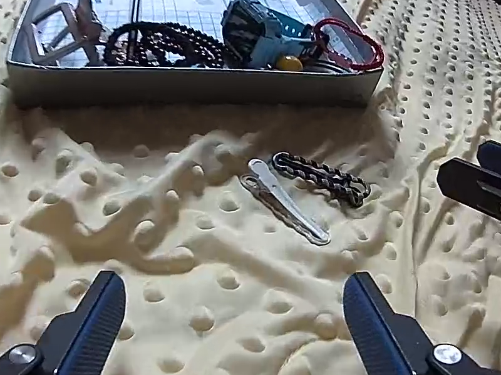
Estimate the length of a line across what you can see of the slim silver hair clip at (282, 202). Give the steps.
Actual span ≈ 5.4 cm
Opposite edges: (249, 169), (324, 244)
Span in pixels = √((324 - 249)² + (244 - 169)²) = 106 px
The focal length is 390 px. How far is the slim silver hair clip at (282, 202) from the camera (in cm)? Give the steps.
Depth = focal length · actual span / span in pixels = 390 · 5.4 / 106 = 19.9 cm
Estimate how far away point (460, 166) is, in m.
0.154
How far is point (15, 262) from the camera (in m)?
0.128
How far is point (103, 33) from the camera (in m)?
0.234
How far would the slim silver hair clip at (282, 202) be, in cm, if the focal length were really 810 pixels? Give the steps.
Depth = focal length · actual span / span in pixels = 810 · 5.4 / 106 = 41.3 cm
